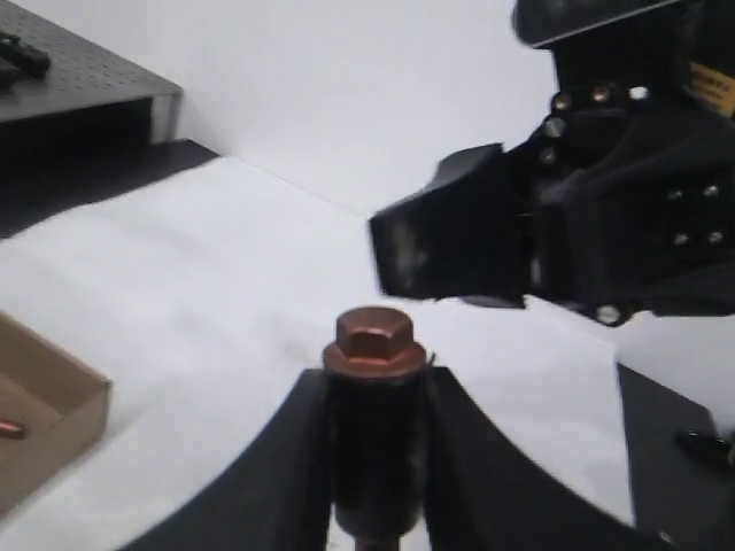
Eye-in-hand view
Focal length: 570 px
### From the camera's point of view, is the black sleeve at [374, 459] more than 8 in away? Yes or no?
no

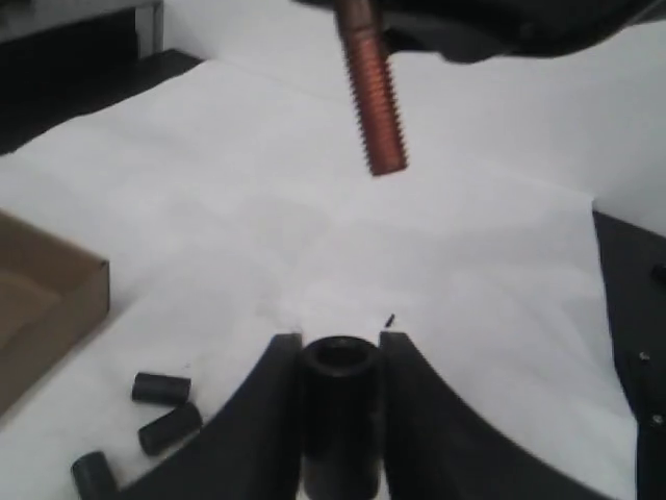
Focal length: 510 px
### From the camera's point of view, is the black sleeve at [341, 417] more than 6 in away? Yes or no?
no

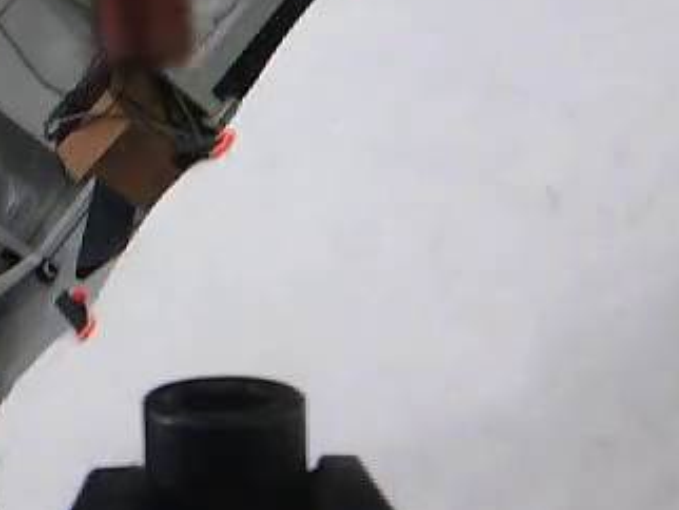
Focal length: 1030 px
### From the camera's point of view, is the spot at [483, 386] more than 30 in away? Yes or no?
no

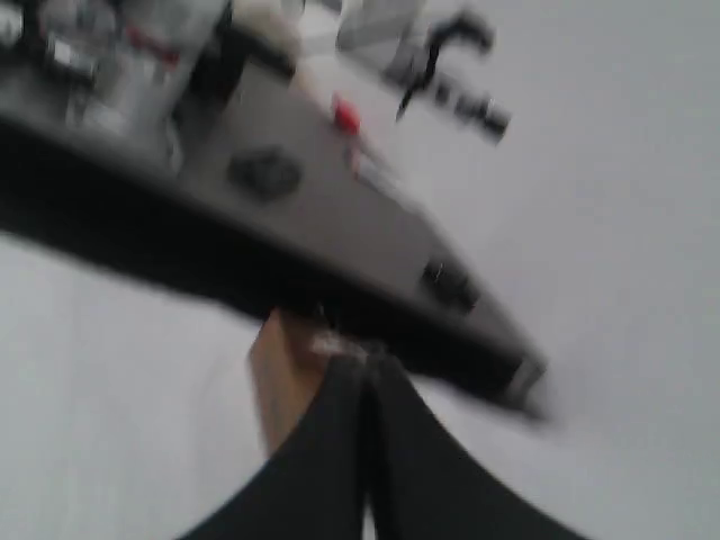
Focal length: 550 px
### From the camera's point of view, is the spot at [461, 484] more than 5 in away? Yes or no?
no

